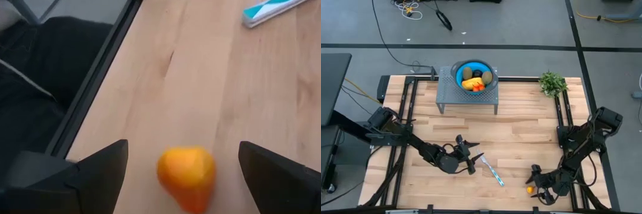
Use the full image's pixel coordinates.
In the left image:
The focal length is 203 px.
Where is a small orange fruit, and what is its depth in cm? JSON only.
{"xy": [186, 174], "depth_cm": 9.9}
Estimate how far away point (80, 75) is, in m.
0.427
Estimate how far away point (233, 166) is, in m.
0.120
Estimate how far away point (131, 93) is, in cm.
16.7
